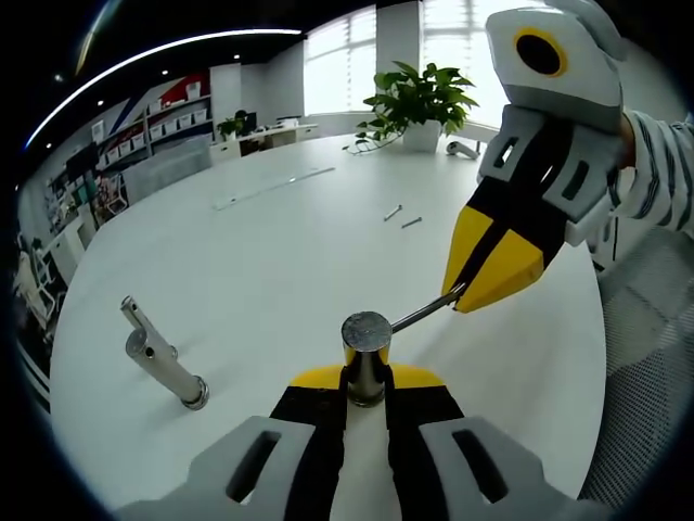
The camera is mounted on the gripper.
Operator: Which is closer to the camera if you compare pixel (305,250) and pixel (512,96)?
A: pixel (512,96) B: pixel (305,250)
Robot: A
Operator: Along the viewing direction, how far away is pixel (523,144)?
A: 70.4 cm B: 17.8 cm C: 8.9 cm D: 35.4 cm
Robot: C
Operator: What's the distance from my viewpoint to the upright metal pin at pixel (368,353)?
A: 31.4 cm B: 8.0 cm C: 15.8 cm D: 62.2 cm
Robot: B
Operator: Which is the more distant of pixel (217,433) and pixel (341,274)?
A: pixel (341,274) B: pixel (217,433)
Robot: A
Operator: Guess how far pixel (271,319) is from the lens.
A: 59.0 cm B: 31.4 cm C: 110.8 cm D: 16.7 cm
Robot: D
